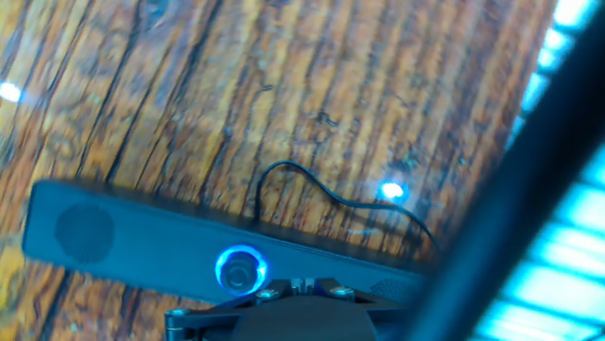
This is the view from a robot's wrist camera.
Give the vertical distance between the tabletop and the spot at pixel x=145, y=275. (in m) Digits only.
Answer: 0.054
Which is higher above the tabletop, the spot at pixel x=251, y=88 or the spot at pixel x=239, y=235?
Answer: spot at pixel x=239, y=235
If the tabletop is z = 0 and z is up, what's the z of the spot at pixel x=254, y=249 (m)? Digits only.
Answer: 0.055
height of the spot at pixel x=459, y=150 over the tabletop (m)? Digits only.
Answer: 0.000
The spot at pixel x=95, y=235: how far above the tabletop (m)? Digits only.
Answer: 0.057
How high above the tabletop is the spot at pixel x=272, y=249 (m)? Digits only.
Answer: 0.055
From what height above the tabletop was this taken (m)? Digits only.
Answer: 0.363
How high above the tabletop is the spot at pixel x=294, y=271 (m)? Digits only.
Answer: 0.052
